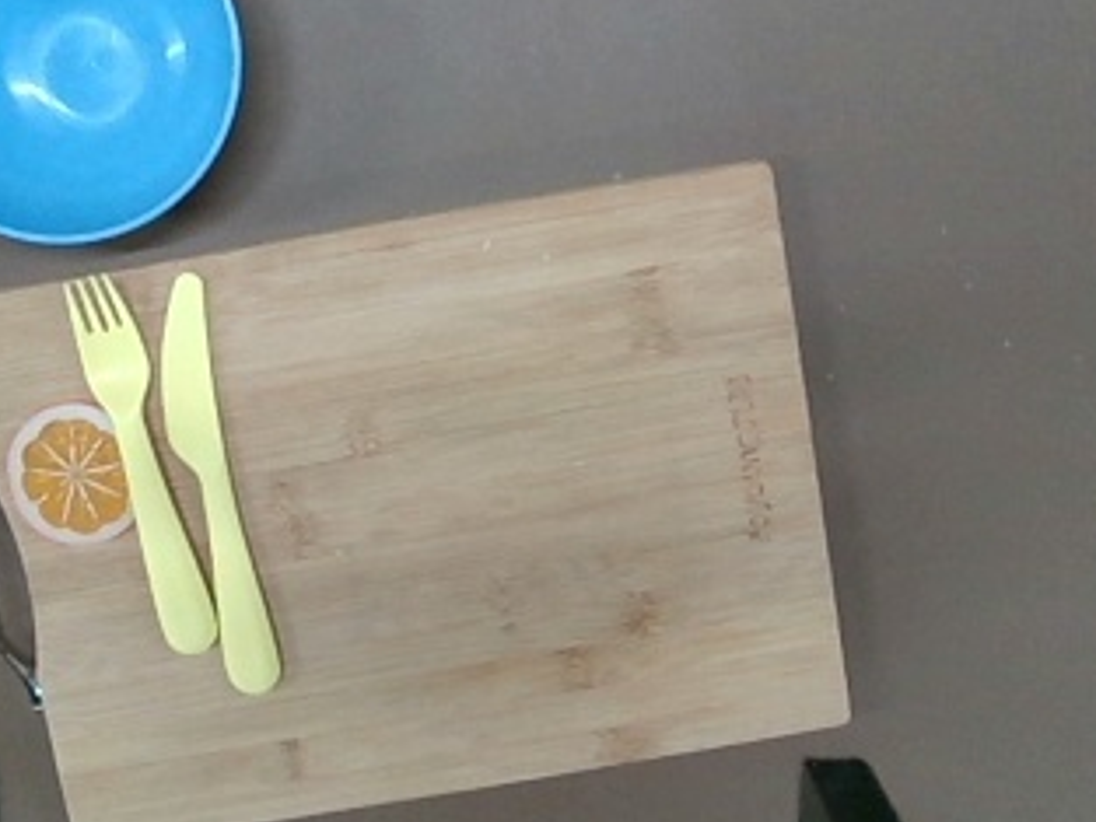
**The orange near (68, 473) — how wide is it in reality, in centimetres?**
5

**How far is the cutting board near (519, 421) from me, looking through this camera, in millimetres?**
547

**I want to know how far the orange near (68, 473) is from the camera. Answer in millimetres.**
545

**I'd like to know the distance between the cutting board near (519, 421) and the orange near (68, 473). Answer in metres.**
0.18

